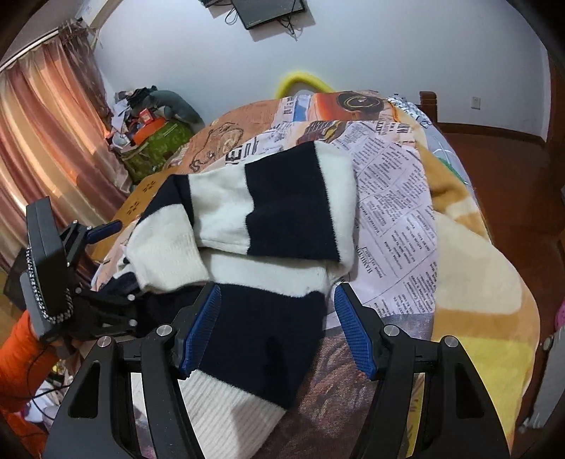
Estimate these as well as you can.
For the log: distance between point (415, 176) and the black-and-cream striped sweater at (282, 212)?
About 15.4 centimeters apart.
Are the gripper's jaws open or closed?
The gripper is open, with a gap between its blue-tipped jaws.
Of point (263, 240) and point (280, 303), which has the smaller depth?
That's point (280, 303).
So is the black-and-cream striped sweater at (282, 212) further from the camera than 50 centimeters, would you say?
no
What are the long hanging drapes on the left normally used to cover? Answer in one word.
Window
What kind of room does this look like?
It looks like a bedroom, with a bed in the middle.
Compare the depth of point (265, 80) and point (454, 315); which is closer to the camera?
Point (454, 315) is nearer the lens.
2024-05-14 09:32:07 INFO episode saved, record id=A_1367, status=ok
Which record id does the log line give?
A_1367
